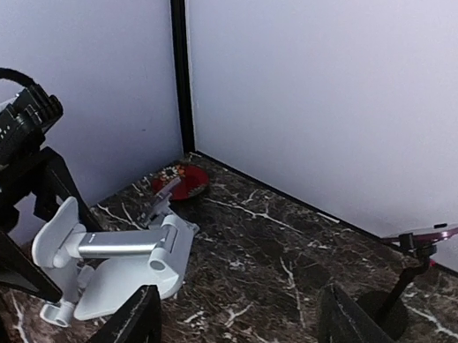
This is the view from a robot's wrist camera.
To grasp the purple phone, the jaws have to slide right.
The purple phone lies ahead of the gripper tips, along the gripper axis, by 158mm.
